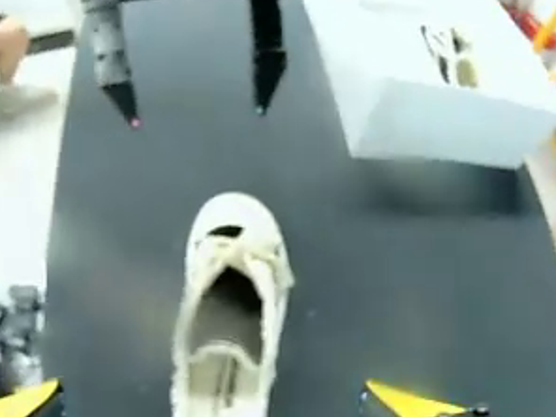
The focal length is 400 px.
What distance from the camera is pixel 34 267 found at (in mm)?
1027

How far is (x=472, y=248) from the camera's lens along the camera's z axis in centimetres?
46.6

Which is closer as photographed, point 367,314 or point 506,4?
point 367,314

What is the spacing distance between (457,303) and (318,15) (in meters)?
0.464

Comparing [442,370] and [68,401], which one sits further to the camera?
[442,370]

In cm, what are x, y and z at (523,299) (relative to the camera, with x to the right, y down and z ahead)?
(32.8, 10.7, 44.3)

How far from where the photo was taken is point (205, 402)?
0.317m

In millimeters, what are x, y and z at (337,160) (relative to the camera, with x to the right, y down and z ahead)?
(74, -60, 494)

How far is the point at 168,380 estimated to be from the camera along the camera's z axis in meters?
0.348

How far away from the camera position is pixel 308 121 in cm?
51.8

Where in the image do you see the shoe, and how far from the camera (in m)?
(224,335), 0.306 m

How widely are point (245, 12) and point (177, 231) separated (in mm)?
416

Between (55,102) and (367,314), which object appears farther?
(55,102)

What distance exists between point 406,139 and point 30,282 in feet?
3.486

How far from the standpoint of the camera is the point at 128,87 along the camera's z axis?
0.798 ft

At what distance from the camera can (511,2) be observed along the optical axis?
6.050 feet

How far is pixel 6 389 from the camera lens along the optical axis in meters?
0.793

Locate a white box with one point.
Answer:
(421, 70)

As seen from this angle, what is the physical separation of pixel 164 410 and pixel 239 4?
2.049 feet
